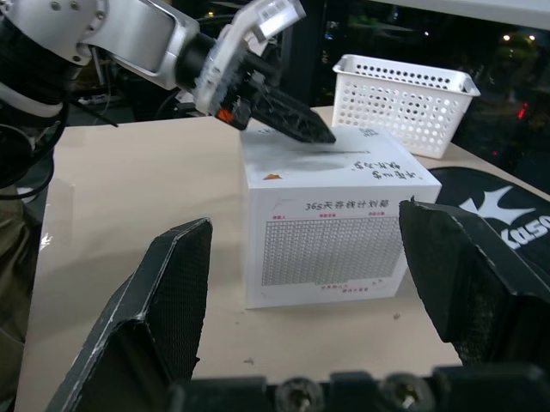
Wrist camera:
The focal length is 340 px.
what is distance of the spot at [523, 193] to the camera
Approx. 52.8 centimeters.
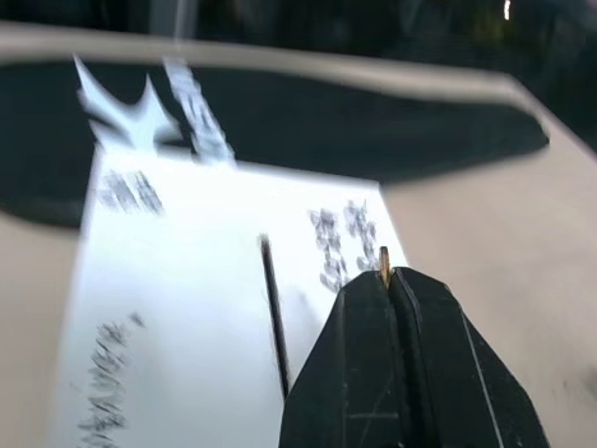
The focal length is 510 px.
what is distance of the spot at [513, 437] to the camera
Approx. 5.6 centimeters.
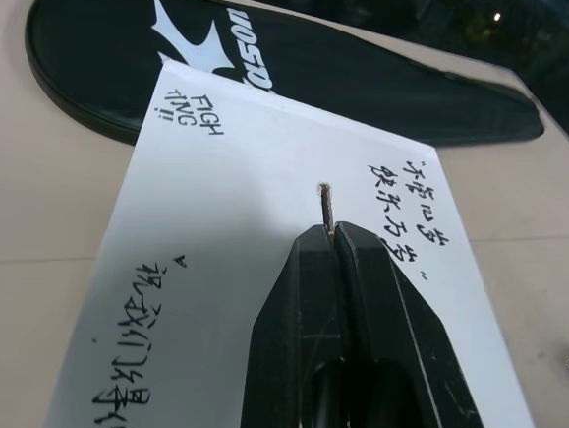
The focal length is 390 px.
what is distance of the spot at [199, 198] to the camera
Approx. 11.1 centimeters.
